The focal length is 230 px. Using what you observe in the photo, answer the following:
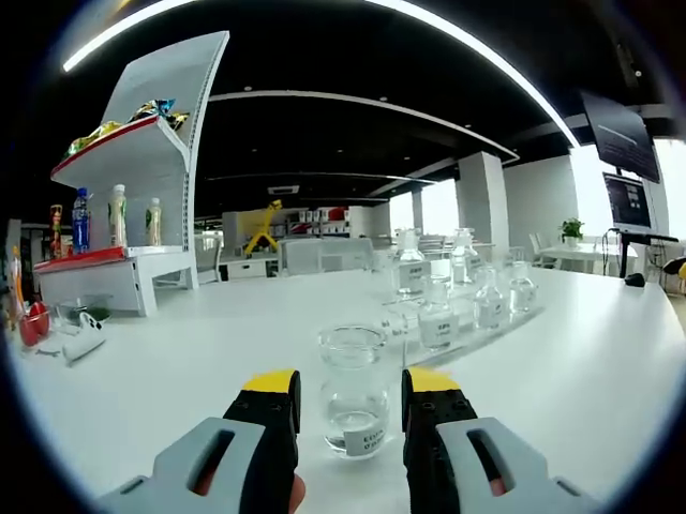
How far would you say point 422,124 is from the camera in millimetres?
3066

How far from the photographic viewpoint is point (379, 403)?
11.4 cm

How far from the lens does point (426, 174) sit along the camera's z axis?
5.03m

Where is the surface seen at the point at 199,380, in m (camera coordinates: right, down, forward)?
(-0.171, 0.137, 0.189)

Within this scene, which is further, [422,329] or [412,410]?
[422,329]

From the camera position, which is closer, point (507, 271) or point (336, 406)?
point (336, 406)

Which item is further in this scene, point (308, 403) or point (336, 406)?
point (308, 403)

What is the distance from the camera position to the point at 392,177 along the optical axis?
512.5 centimetres

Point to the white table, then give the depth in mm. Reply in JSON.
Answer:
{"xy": [193, 364], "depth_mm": 220}

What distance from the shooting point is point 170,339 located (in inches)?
11.00

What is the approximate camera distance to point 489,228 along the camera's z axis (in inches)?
145.16

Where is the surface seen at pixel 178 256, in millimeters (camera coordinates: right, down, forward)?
(-567, -13, 592)

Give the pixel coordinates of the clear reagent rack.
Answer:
(456,321)

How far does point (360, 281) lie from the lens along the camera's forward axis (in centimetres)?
77.9

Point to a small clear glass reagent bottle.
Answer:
[354, 392]

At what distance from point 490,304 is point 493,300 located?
0.036 feet

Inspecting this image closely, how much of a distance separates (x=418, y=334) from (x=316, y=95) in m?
2.94

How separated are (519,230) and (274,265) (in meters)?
5.13

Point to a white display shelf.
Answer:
[134, 229]

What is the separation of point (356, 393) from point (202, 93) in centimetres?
113.0

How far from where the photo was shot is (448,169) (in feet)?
15.57
